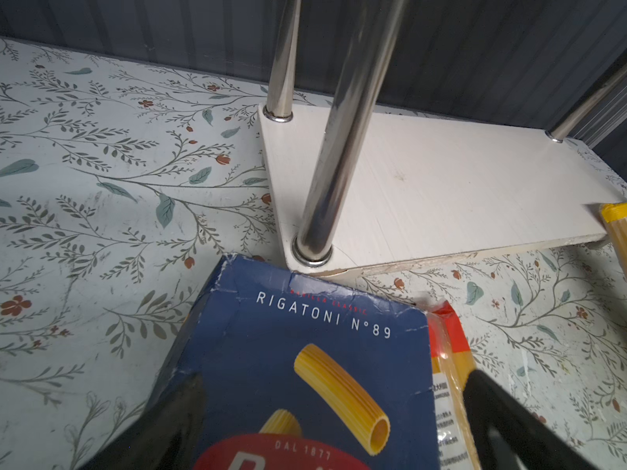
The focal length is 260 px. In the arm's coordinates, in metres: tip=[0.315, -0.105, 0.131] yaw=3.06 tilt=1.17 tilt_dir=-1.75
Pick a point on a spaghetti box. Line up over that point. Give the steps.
Spaghetti box: pixel (309, 356)
Going straight down, the gripper lands at: (308, 412)
Error right in the picture ≈ -0.001 m
Error up in the picture ≈ 0.026 m
Picture right, in the arm's axes = (cos(yaw), sin(yaw)) = (cos(3.06), sin(3.06)) = (-0.997, 0.082)
Picture up, in the arm's axes = (-sin(yaw), cos(yaw)) = (-0.082, -0.997)
Move = error right * picture right + error up * picture up = -0.001 * (-0.997, 0.082) + 0.026 * (-0.082, -0.997) = (-0.001, -0.026) m
Target = tip + move = (0.315, -0.105) + (-0.001, -0.026) = (0.314, -0.131) m
Length of the move = sqrt((-0.001)^2 + (-0.026)^2) = 0.026 m
Lined up before the move (within 0.02 m)? 0.026 >= 0.02, so no
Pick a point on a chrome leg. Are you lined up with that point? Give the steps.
Chrome leg: pixel (377, 28)
Going straight down, the gripper lands at: (308, 412)
Error right in the picture ≈ -0.003 m
Error up in the picture ≈ 0.089 m
Picture right, in the arm's axes = (cos(yaw), sin(yaw)) = (cos(3.06), sin(3.06)) = (-0.997, 0.082)
Picture up, in the arm's axes = (-sin(yaw), cos(yaw)) = (-0.082, -0.997)
Move = error right * picture right + error up * picture up = -0.003 * (-0.997, 0.082) + 0.089 * (-0.082, -0.997) = (-0.004, -0.089) m
Target = tip + move = (0.315, -0.105) + (-0.004, -0.089) = (0.311, -0.194) m
Length of the move = sqrt((-0.004)^2 + (-0.089)^2) = 0.089 m
Lined up (within 0.02 m)? 0.089 >= 0.02, so no
